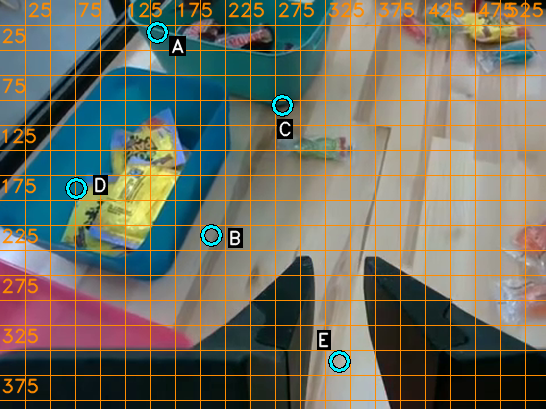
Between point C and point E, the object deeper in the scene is point C.
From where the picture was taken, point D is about 35.6 centimetres away.
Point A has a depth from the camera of 37.8 centimetres.
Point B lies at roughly 33.7 centimetres from the camera.
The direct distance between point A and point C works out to 14.5 centimetres.
